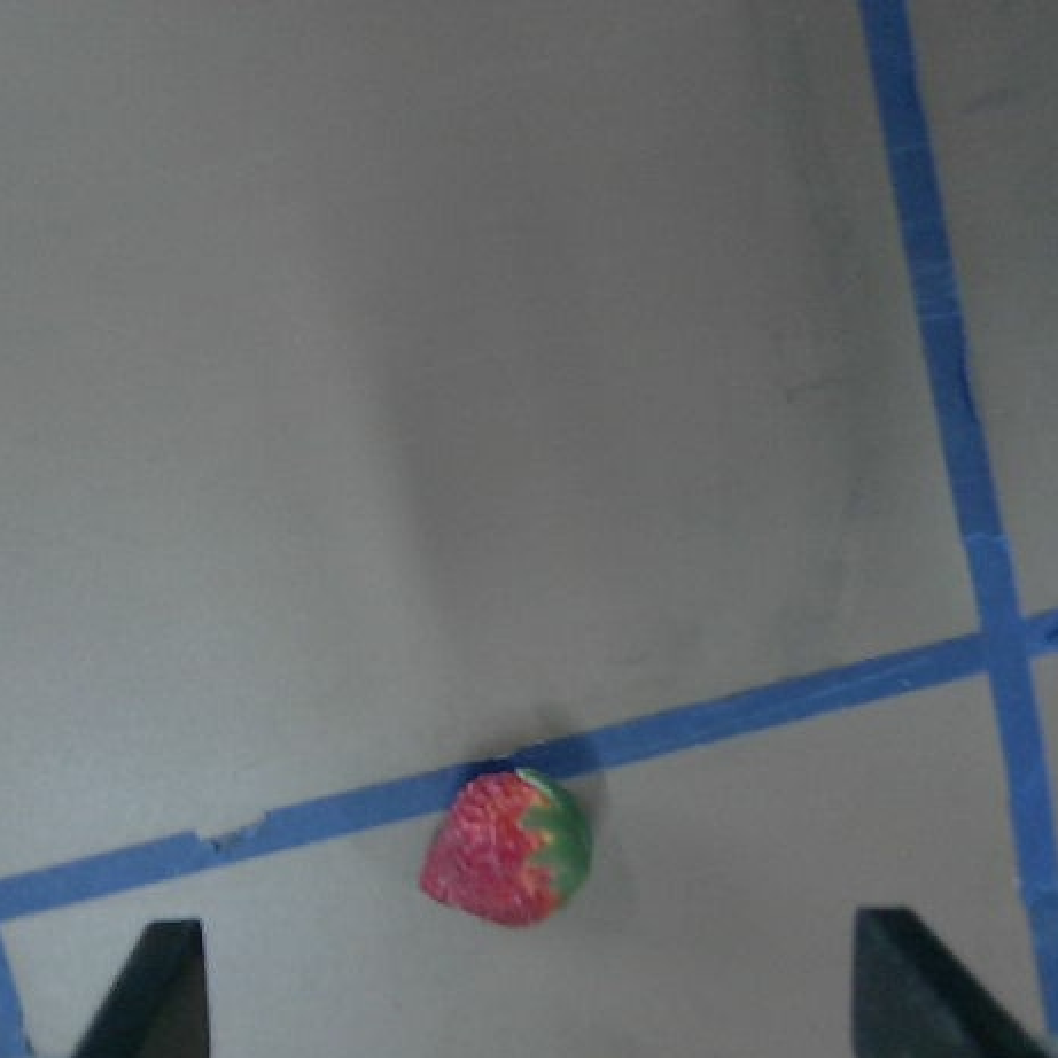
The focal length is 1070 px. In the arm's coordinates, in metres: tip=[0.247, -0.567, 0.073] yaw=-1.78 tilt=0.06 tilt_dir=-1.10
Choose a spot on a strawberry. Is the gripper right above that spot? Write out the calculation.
Strawberry: at (508, 848)
Where the gripper would land: (490, 813)
Offset right in the picture ≈ 0.003 m
Offset up in the picture ≈ -0.006 m
Picture right, in the arm's axes = (cos(yaw), sin(yaw)) = (cos(-1.78), sin(-1.78)) = (-0.208, -0.978)
Picture up, in the arm's axes = (-sin(yaw), cos(yaw)) = (0.978, -0.208)
Move = offset right · picture right + offset up · picture up = 0.003 · (-0.208, -0.978) + (-0.006) · (0.978, -0.208) = (-0.006, -0.002) m
Goal = tip + move = (0.247, -0.567) + (-0.006, -0.002) = (0.241, -0.569) m
Distance to move = √((-0.006)² + (-0.002)²) = 0.006 m
Lined up (within 0.02 m)? 0.006 < 0.02, so yes
